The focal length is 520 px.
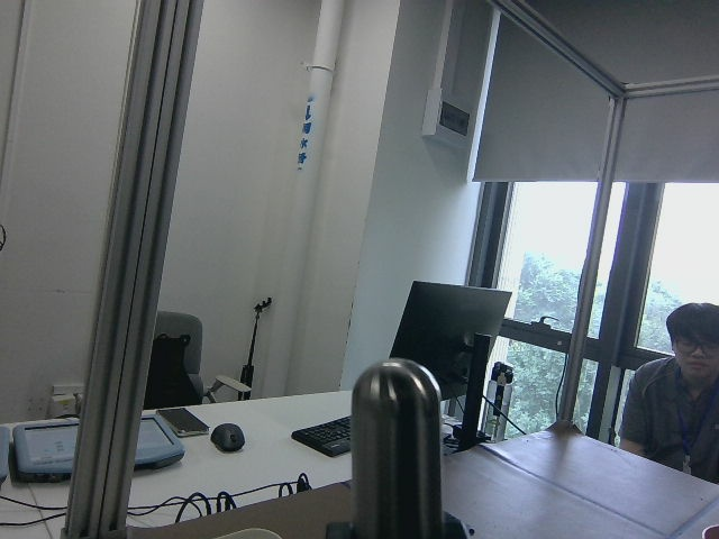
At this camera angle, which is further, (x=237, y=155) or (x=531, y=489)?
(x=237, y=155)

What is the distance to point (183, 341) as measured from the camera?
2040mm

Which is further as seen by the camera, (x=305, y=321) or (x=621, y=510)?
(x=305, y=321)

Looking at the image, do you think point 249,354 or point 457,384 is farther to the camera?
point 249,354

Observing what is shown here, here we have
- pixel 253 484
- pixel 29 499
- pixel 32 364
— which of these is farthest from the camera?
pixel 32 364

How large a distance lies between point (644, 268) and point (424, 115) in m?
1.364

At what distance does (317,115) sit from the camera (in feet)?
8.919

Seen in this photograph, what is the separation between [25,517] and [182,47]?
0.760m

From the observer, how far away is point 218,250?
9.256ft

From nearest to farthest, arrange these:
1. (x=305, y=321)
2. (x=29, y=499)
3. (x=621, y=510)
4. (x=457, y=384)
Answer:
(x=29, y=499) < (x=621, y=510) < (x=457, y=384) < (x=305, y=321)

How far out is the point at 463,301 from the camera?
134.4 centimetres

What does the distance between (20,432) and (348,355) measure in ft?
5.504

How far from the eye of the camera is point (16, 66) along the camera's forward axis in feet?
6.909

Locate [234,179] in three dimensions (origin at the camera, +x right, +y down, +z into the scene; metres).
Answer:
(-0.680, -0.506, 2.824)

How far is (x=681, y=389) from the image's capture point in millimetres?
1890

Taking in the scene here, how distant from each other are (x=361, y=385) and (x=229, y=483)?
1.035 meters

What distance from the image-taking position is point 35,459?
0.955m

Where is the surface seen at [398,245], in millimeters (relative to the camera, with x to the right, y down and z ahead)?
(201, -144, 2756)

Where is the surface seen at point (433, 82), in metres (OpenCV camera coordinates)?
(0.385, -1.005, 2.760)

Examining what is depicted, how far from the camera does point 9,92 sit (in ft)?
6.920

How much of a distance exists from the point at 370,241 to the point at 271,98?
1.030m

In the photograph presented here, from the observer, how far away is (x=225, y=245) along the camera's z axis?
284.2 cm

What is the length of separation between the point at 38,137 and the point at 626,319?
2.859 meters
